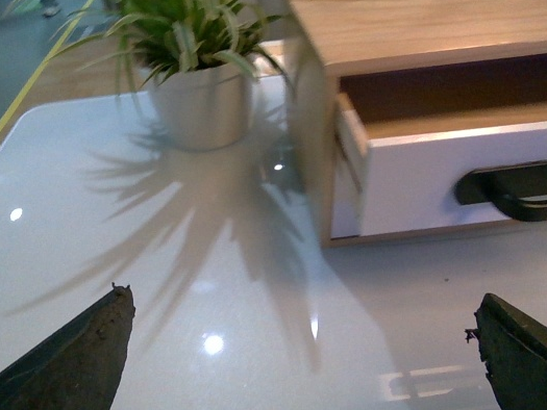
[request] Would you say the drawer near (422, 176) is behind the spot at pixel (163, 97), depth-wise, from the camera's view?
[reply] nope
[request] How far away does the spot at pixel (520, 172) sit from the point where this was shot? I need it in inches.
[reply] 10.8 in
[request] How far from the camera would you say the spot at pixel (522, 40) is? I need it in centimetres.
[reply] 32.8 cm
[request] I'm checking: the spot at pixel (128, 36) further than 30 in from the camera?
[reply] nope
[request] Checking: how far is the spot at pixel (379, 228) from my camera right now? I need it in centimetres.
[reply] 30.3 cm
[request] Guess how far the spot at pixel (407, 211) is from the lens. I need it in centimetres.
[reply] 29.4 cm
